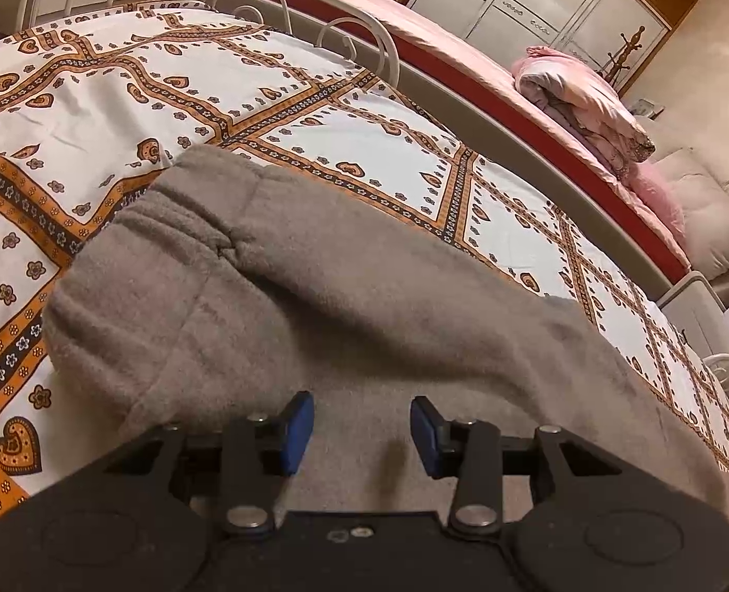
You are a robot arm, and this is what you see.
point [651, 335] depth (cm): 50.1
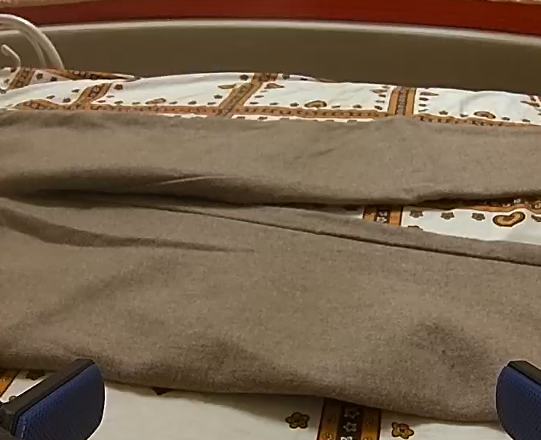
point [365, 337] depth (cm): 31.7
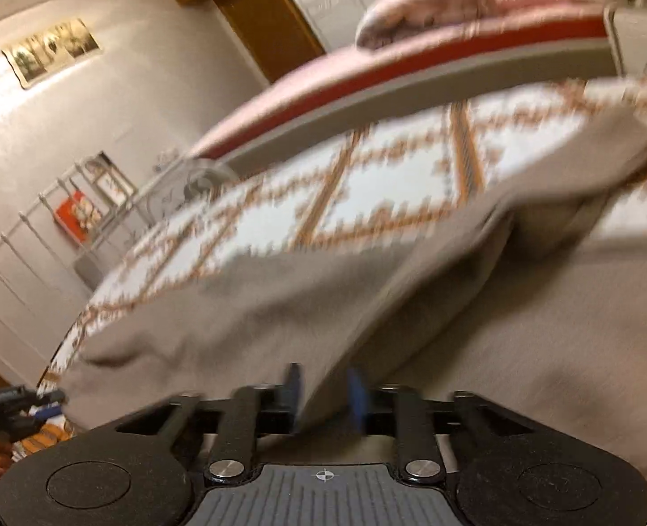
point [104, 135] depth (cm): 221.8
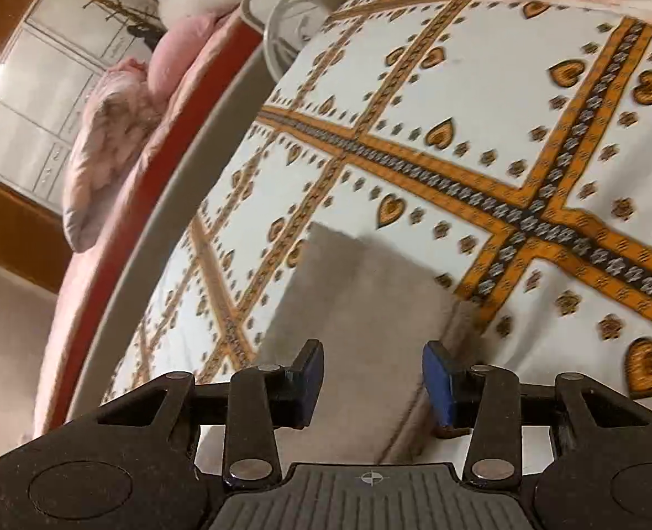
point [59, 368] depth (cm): 127.9
